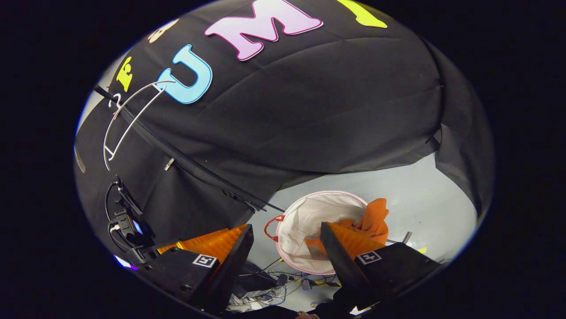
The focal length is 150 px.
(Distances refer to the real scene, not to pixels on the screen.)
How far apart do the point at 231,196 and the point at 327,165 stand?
865 millimetres

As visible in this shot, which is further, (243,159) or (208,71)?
(243,159)

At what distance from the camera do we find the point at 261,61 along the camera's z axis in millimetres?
360

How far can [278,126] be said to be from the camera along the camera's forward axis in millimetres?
592

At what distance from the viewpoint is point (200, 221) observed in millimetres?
1005

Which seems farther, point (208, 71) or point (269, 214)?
point (269, 214)

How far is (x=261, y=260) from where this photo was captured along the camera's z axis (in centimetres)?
89.9

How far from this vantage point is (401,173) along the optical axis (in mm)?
625

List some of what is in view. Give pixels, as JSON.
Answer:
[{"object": "hamper", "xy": [289, 230]}]

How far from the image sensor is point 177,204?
820 mm

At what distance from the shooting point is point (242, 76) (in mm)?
409

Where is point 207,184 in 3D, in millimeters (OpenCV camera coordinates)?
(-605, 192, 991)

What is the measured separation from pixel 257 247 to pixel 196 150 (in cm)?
99.5

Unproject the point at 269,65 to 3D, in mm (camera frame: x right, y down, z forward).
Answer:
(-47, -378, 372)

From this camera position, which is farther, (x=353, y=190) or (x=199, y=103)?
(x=353, y=190)

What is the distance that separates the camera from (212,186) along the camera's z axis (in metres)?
1.019

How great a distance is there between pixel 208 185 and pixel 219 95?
82.1 centimetres

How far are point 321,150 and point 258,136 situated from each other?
1.050 ft
